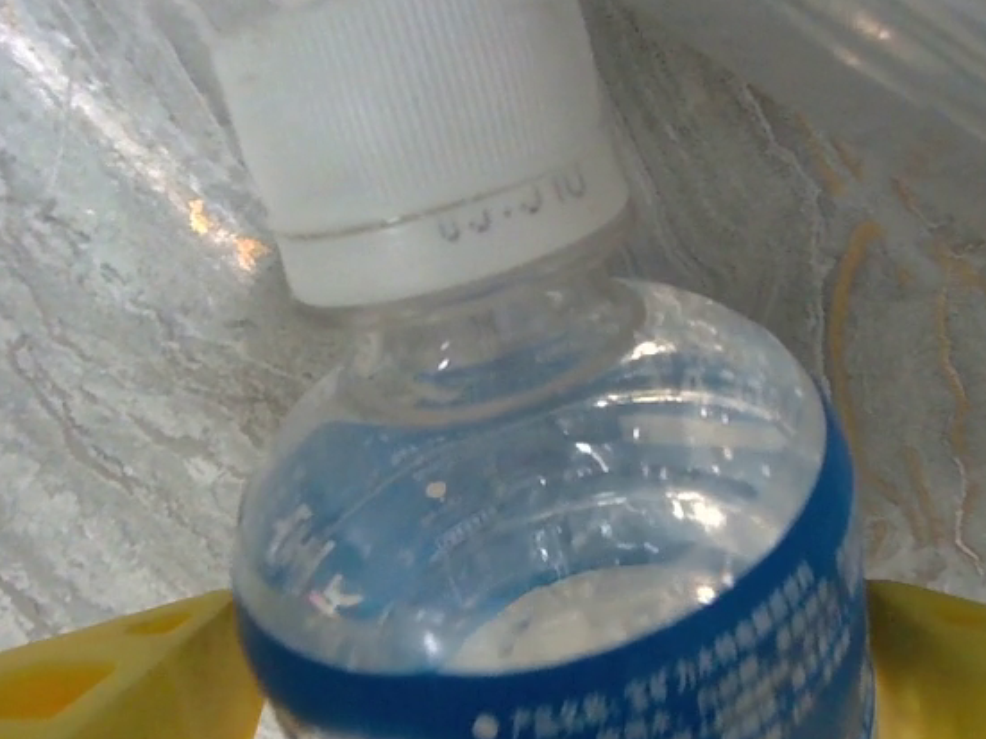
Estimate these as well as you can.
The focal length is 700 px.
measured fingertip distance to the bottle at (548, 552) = 3 centimeters
